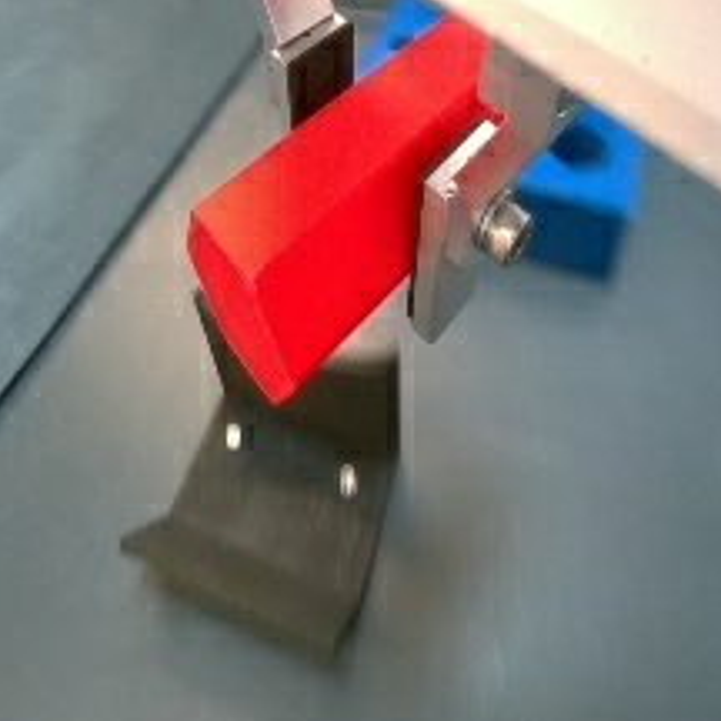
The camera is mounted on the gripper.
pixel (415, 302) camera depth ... 13.2 centimetres
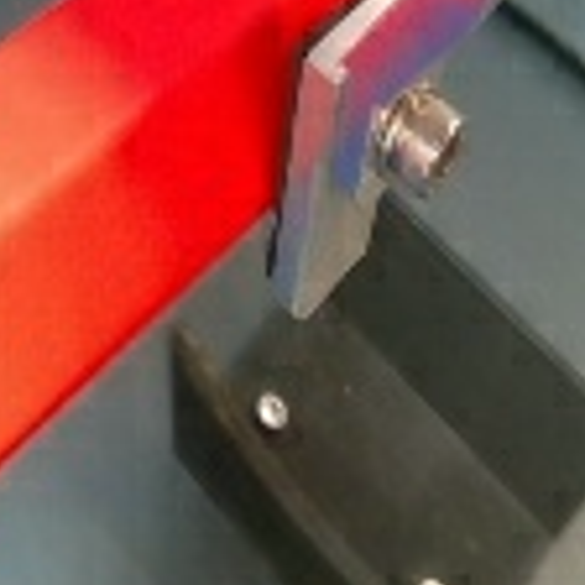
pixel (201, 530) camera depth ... 30.3 centimetres
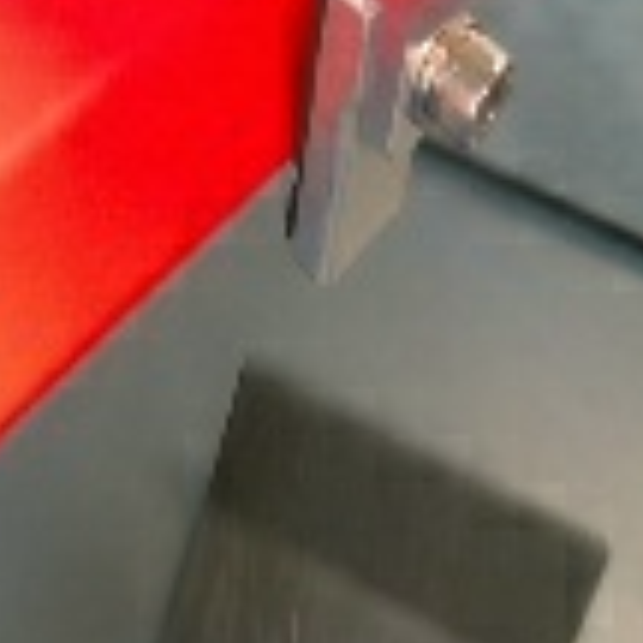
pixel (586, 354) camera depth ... 37.7 centimetres
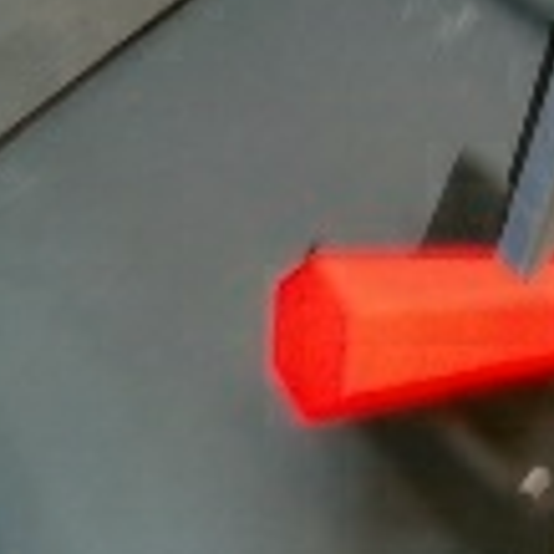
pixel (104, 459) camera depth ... 36.6 centimetres
